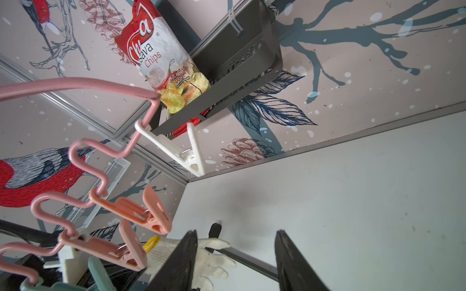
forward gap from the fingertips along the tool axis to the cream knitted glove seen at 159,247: 4 inches
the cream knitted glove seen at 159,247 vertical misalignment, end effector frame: down 7 inches
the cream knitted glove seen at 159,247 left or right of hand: left
